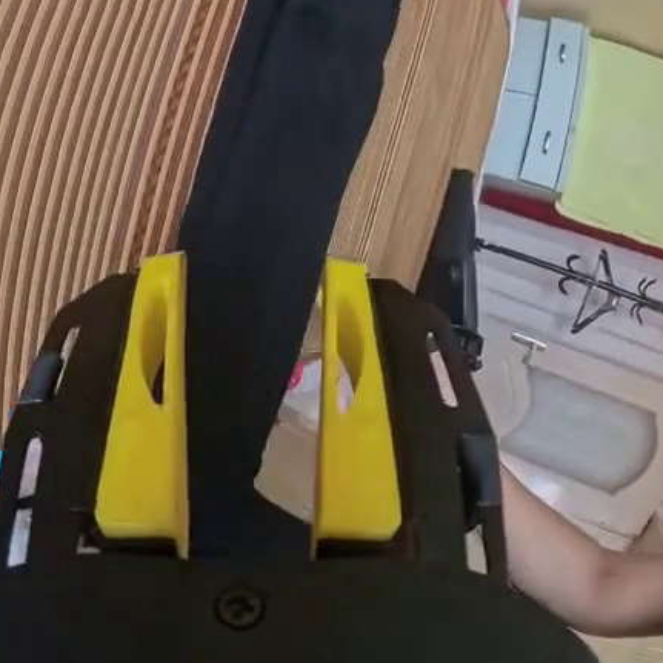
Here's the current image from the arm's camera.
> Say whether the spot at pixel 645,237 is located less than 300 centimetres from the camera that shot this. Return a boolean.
true
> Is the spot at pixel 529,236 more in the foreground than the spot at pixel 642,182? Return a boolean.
false
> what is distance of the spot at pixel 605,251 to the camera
Roughly 228 centimetres from the viewpoint.
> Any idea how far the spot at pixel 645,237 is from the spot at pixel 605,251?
About 30 centimetres apart.
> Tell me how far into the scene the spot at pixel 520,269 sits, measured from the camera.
256 centimetres or so.
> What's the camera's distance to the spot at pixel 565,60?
Roughly 186 centimetres from the viewpoint.
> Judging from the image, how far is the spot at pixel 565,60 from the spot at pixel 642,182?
I get 76 centimetres.
